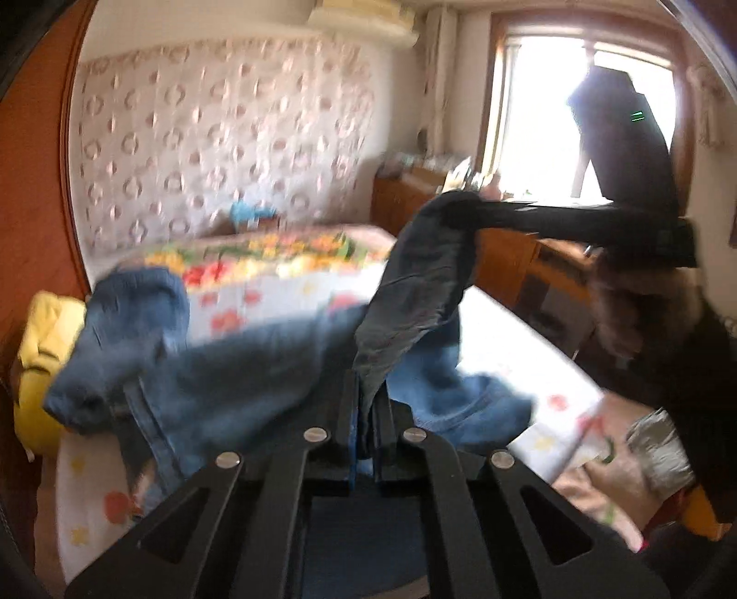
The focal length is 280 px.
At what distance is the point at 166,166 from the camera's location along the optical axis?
136.5cm

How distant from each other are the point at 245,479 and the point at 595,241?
0.163m

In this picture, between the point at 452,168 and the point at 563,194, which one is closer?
the point at 563,194

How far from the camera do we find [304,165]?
74.13 inches

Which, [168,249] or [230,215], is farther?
[230,215]

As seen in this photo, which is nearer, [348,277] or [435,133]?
[348,277]

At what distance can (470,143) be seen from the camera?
177.5cm

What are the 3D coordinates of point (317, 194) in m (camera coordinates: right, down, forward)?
(-0.378, -0.860, 2.038)

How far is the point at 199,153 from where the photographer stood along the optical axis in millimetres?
1454

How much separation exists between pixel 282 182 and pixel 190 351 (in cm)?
198.8

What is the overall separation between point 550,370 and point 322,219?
2.065 metres

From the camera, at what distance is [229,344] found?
0.222 m

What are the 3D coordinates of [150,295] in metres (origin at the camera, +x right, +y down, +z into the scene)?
(-0.315, -0.016, 0.326)

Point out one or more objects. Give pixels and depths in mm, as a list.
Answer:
- floral bed sheet (276,295): 442 mm
- patterned curtain (221,152): 1538 mm
- wooden cabinet (506,258): 1375 mm

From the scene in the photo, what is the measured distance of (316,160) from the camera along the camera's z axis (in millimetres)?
1895

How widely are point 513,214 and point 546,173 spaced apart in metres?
1.919

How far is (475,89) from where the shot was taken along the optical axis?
1549 mm

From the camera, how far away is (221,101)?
132.4cm
